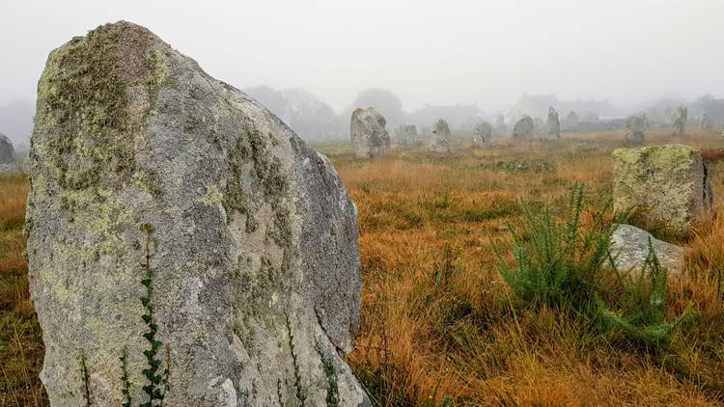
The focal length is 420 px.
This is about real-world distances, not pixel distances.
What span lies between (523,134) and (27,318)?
134 feet

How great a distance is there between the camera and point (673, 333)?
264 centimetres

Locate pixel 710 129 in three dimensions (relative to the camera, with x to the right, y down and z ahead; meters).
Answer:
(36.61, -7.77, 43.72)

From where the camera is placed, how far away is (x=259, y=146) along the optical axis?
5.64ft

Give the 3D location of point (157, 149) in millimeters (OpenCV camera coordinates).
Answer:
(-655, -175, 1334)

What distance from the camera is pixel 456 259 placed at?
178 inches

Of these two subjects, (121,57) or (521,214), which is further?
(521,214)

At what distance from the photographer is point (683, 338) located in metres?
2.63

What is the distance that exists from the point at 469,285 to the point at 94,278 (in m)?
2.81

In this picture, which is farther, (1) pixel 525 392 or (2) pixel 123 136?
(1) pixel 525 392

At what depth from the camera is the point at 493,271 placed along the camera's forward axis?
4141 mm

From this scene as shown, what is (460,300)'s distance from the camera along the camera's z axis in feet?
11.1

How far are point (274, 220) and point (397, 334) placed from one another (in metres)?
1.34

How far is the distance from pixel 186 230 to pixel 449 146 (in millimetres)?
28742

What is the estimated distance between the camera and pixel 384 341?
2.53 meters

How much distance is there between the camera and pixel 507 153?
23562 millimetres

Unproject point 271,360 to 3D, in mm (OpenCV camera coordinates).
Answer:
(-329, 571, 1514)

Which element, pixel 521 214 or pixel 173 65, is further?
pixel 521 214

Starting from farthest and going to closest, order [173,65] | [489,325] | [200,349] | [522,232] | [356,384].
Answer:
[522,232], [489,325], [356,384], [173,65], [200,349]

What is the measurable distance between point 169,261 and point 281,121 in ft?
3.29

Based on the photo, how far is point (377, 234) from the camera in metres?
5.84

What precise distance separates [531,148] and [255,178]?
29017 millimetres

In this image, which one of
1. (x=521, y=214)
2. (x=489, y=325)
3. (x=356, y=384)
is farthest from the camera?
(x=521, y=214)
